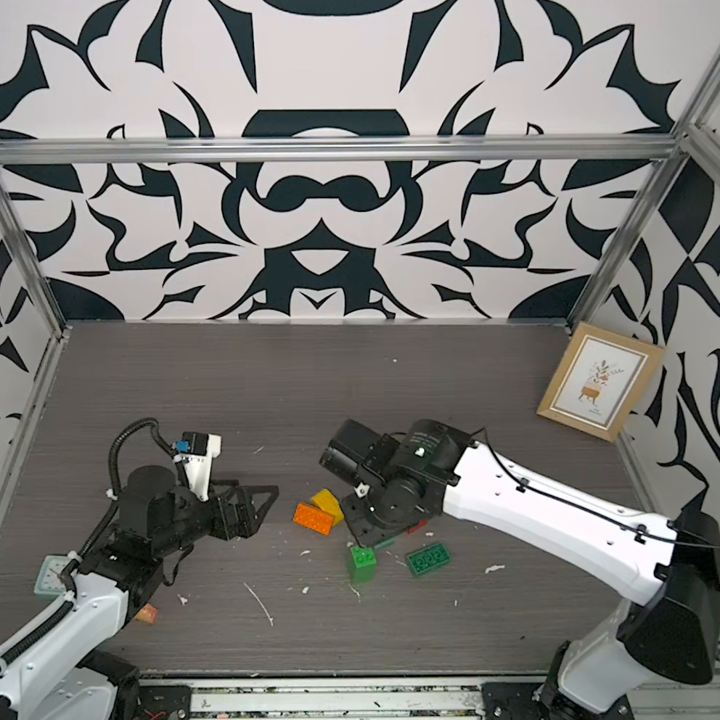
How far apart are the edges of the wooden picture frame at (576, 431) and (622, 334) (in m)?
0.198
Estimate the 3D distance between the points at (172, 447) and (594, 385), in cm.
78.1
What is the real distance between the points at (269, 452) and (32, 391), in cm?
54.8
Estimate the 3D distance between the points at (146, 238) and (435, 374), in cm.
66.2
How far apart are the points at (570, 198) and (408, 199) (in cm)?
30.6
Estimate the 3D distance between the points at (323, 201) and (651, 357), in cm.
65.2
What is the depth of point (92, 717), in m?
0.608
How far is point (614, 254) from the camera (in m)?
1.104
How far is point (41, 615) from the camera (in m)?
0.529
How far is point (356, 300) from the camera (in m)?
1.234
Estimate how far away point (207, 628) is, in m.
0.835
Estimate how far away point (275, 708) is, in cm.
76.5
